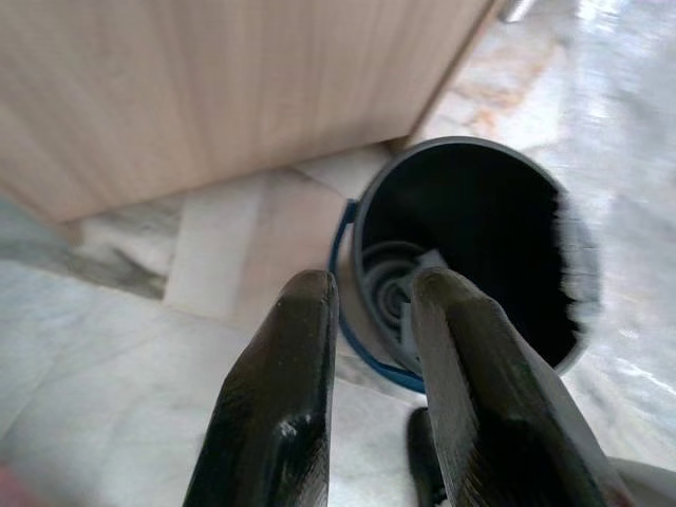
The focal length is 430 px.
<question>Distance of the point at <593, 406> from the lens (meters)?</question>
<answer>0.734</answer>
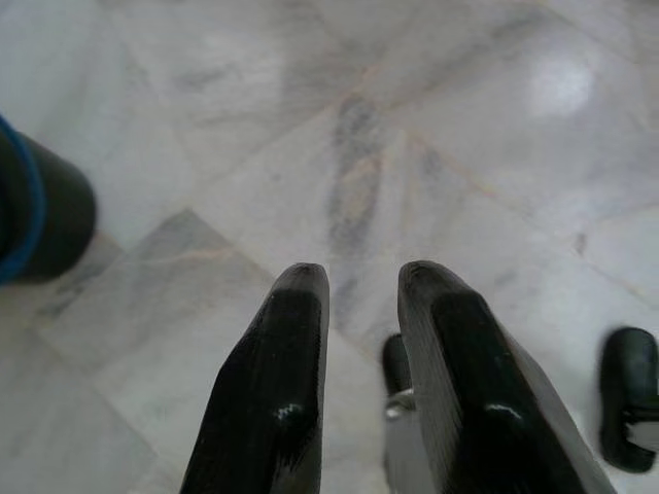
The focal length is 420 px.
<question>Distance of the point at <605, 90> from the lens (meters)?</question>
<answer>0.653</answer>
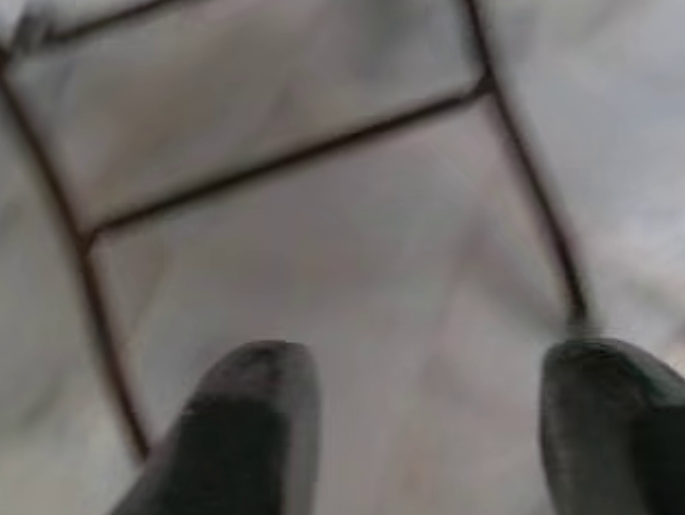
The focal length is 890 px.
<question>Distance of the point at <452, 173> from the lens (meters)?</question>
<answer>0.872</answer>
